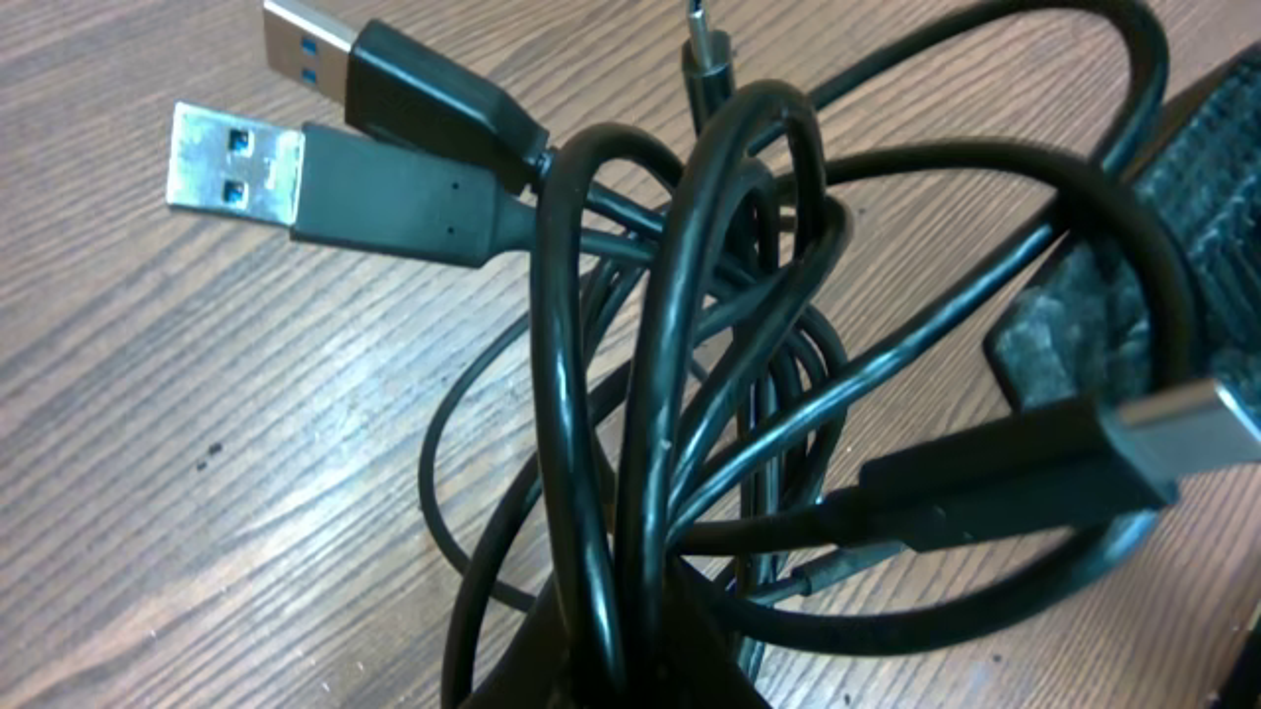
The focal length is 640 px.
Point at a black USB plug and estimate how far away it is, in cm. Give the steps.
Location: (365, 195)
Edge pixels: (341, 248), (359, 137)
Size in pixels = sqrt((359 - 341)^2 + (248 - 137)^2) = 112 px
Physical size: about 1.5 cm
Distance = focal length * physical size / size in pixels = 640 * 1.5 / 112 = 8.6 cm
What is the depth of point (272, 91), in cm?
28.3
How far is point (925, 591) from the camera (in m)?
0.301
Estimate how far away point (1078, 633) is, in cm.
31.7
